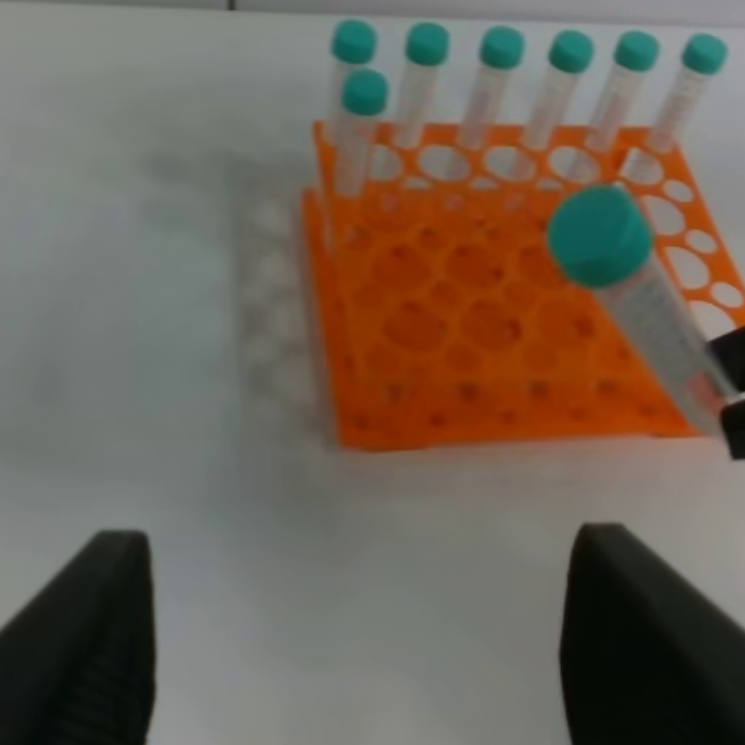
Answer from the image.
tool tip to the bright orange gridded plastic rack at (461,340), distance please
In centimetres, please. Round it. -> 35 centimetres
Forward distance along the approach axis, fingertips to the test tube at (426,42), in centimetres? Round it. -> 41 centimetres
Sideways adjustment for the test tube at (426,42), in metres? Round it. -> right 0.04 metres
